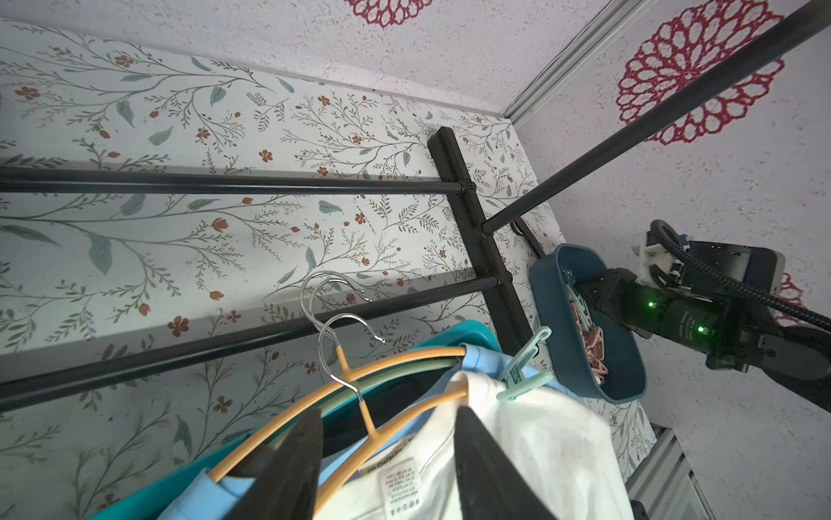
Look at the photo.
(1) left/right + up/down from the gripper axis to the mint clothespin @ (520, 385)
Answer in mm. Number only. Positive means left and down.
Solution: [-105, 111]
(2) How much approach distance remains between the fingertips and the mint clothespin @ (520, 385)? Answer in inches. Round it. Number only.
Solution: 4
